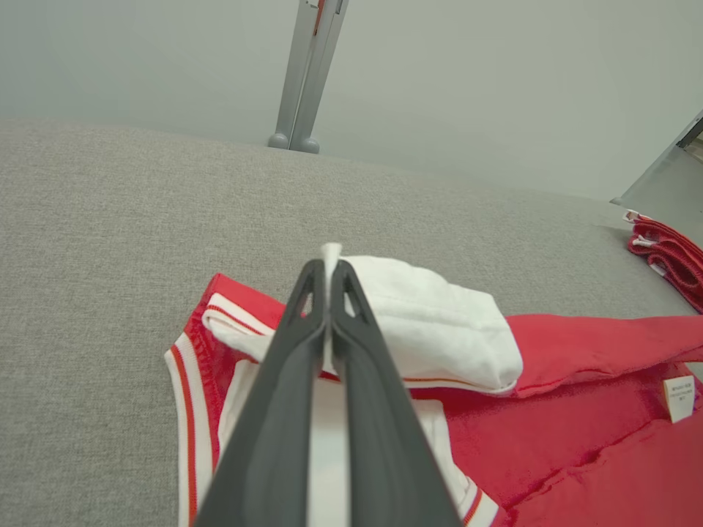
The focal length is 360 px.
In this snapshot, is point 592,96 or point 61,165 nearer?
point 61,165

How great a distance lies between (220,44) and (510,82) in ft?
1.86

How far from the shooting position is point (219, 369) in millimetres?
191

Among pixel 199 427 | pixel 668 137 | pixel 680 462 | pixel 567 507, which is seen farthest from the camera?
pixel 668 137

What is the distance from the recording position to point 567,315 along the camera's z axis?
13.31 inches

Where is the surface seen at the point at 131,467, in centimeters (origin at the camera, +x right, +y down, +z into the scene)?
(-10.1, 9.5, 15.6)

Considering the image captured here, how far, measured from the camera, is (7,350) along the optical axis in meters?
0.17

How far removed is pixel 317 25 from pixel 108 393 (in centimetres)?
61.4

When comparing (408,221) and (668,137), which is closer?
(408,221)

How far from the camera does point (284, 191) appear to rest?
334 millimetres

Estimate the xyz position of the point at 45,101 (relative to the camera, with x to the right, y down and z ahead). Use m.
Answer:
(-0.520, -0.277, 0.537)

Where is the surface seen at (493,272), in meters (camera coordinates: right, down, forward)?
(0.132, 0.008, 0.345)

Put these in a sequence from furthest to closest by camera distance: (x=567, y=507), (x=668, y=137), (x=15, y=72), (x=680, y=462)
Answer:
(x=668, y=137) → (x=15, y=72) → (x=680, y=462) → (x=567, y=507)

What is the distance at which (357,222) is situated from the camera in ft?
1.09

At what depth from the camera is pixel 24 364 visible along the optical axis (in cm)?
16.5

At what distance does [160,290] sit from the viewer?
0.713 feet

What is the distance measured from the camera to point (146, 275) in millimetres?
221

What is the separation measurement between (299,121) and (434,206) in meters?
0.40

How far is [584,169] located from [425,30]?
61.2 cm

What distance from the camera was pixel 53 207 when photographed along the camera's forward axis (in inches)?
9.29

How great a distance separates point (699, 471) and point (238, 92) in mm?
731

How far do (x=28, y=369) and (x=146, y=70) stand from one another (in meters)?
0.57

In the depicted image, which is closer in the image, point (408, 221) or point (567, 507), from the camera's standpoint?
point (567, 507)
